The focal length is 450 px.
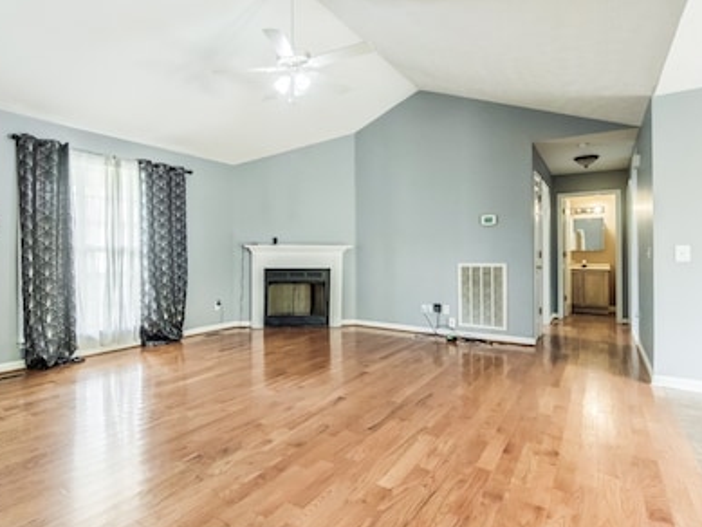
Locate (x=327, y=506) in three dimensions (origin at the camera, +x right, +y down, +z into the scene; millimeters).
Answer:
(-122, 1046, 2016)

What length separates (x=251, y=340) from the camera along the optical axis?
556cm

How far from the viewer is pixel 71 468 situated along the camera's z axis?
86.2 inches

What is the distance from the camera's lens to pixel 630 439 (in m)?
2.93

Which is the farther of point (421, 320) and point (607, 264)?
point (607, 264)

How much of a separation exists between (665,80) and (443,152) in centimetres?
247

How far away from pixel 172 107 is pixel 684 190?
4618mm

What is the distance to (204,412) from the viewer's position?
3.03 m

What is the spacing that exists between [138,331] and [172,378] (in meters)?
1.55

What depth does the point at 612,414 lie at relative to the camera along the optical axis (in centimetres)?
335

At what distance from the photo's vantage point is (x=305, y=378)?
155 inches

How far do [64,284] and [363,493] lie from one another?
3634 millimetres

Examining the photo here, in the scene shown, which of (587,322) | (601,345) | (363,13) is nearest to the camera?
(363,13)

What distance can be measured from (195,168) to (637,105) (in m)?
4.87

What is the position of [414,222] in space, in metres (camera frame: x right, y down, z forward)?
(0.78, -0.55, 6.09)

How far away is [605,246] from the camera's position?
8.64m

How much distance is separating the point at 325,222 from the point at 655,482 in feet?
15.8

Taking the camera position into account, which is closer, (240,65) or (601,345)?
(240,65)

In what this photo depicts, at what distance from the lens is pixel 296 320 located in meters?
6.42

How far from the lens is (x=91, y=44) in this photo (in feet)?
10.4

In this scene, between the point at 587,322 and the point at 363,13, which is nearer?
the point at 363,13

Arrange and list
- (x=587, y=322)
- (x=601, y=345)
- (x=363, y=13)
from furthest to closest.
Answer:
(x=587, y=322), (x=601, y=345), (x=363, y=13)

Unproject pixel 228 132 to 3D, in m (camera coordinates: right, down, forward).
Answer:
(-1.57, -1.65, 5.39)
